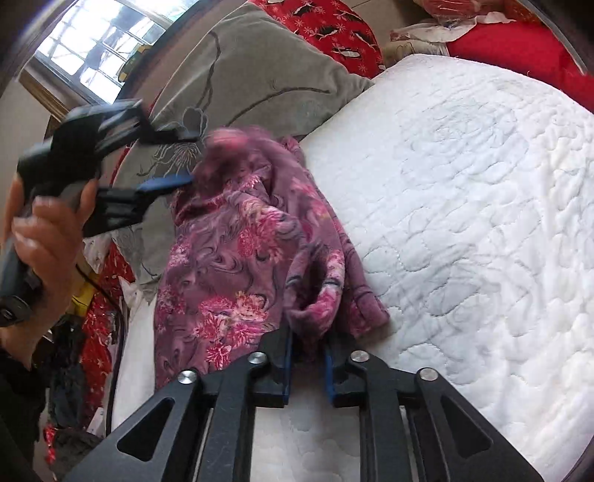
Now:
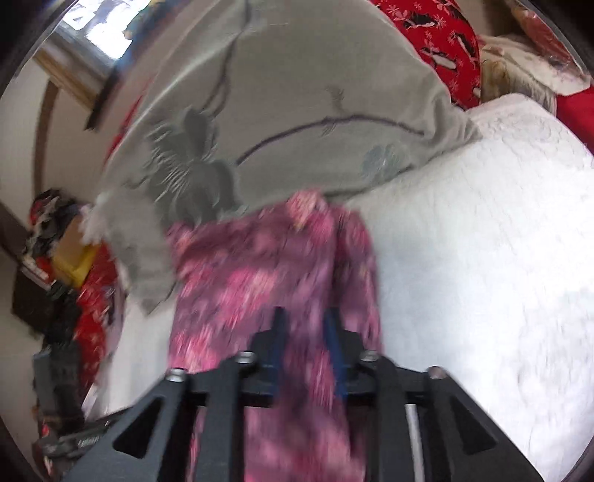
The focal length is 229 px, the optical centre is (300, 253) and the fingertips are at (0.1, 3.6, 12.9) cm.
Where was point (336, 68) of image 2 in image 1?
[269, 68]
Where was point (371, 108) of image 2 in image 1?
[291, 84]
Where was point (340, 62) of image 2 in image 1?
[271, 64]
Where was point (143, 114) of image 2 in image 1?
[155, 117]
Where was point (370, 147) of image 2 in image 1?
[296, 105]
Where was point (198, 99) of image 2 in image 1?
[194, 101]
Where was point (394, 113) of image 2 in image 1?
[305, 83]
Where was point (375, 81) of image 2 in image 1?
[292, 70]
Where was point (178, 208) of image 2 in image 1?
[180, 177]
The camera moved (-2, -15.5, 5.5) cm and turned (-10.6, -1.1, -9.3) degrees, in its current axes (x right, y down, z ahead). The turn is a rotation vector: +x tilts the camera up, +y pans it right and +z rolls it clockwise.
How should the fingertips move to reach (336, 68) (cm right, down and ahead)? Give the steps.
In image 1: (269, 68)
Lens distortion: too large to triangulate
Depth by eye ≈ 12.7 cm
Right of the camera ≈ 2.7 cm
Down from the camera ≈ -13.8 cm
From the fingertips = (right, down, depth) - fingertips = (2.7, -13.8, 12.7) - (0.1, 3.6, 12.9) = (2.6, -17.4, -0.2) cm
Between the fingers? no
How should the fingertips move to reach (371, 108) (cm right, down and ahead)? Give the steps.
In image 1: (291, 84)
Lens distortion: too large to triangulate
Depth by eye ≈ 14.3 cm
Right of the camera ≈ 5.4 cm
Down from the camera ≈ -11.1 cm
From the fingertips = (right, down, depth) - fingertips = (5.4, -11.1, 14.3) - (0.1, 3.6, 12.9) = (5.3, -14.7, 1.4) cm
Between the fingers? no
